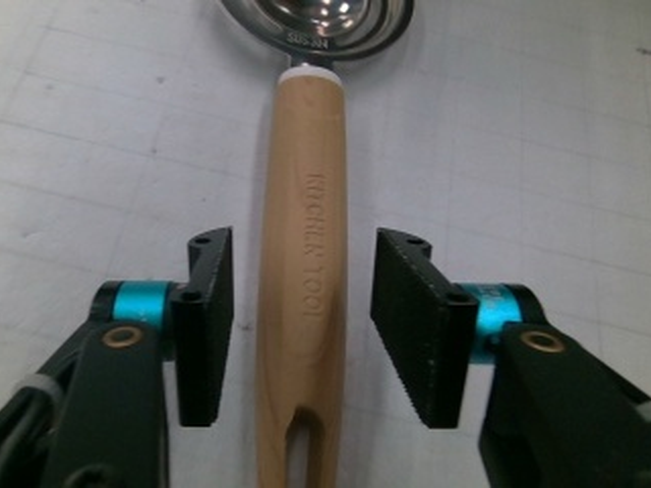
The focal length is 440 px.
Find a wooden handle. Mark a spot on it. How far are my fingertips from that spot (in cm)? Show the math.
Where the fingertips would meet: at (300, 273), depth ≈ 11.4 cm
Wooden handle: at (302, 273), depth ≈ 10.9 cm
Ahead = object depth - fingertip depth = 10.9 - 11.4 = -0.5 cm
Right of the fingertips ≈ 0.0 cm
Down from the fingertips ≈ 0.0 cm
Straight-line distance = √(ahead² + right² + down²) = √((-0.5)² + 0.0² + 0.0²) = 0.5 cm
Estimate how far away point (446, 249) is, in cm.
13.7
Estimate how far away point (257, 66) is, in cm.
15.5
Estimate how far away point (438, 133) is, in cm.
15.2
